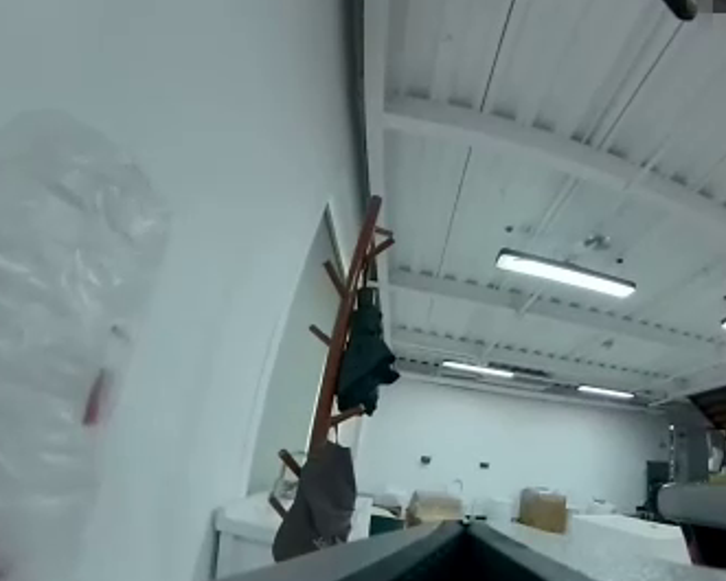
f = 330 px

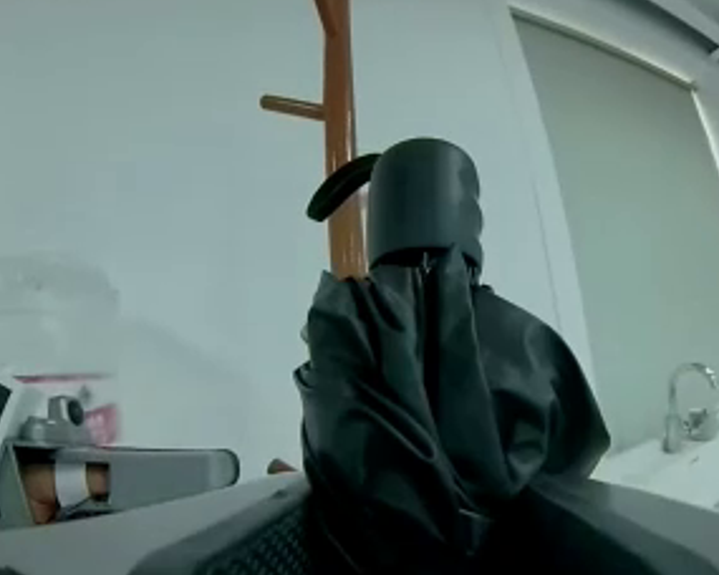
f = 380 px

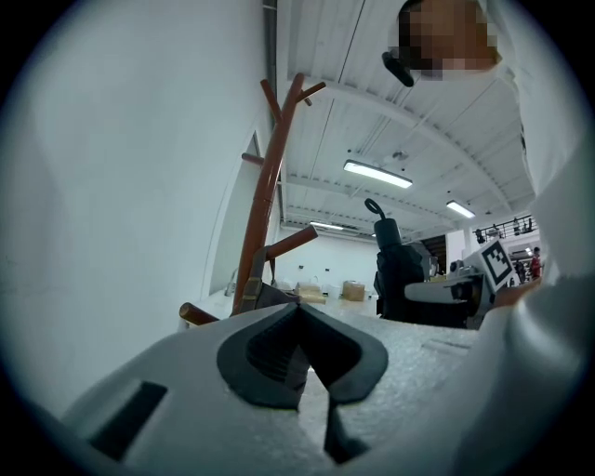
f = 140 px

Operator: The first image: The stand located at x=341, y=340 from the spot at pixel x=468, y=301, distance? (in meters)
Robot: 2.88 metres
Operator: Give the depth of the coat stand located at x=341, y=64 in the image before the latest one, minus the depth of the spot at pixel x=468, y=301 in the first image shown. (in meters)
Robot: -2.98 metres
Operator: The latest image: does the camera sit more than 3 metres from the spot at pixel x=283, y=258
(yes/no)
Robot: Yes
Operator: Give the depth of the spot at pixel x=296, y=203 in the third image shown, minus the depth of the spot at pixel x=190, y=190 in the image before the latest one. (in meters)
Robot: 3.33 metres
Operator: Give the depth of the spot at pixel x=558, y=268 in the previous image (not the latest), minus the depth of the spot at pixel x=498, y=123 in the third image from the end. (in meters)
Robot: -0.78 metres
